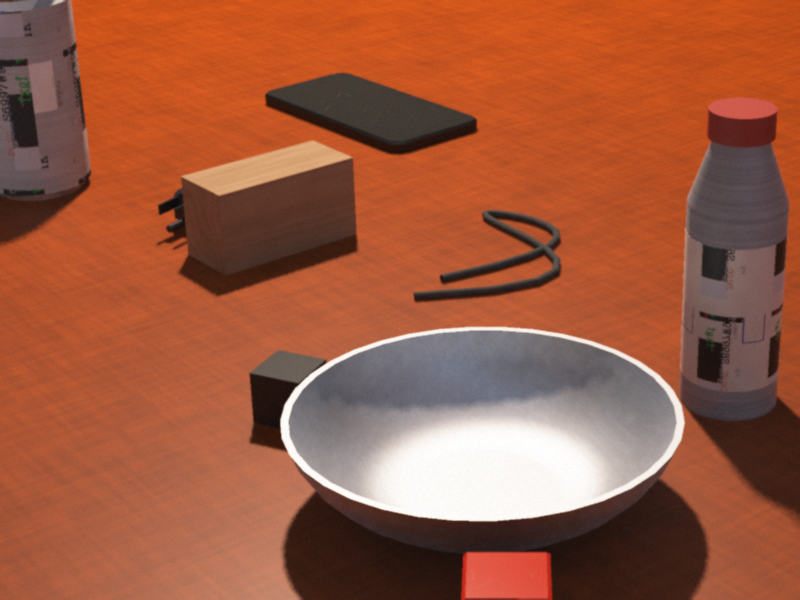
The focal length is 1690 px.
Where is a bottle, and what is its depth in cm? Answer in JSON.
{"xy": [734, 266], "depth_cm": 75.3}
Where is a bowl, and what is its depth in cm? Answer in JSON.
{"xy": [482, 436], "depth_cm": 77.0}
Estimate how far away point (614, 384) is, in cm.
75.7
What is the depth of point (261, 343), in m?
0.877
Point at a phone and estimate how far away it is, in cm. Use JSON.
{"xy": [371, 112], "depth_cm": 119.1}
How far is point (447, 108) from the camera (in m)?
1.194
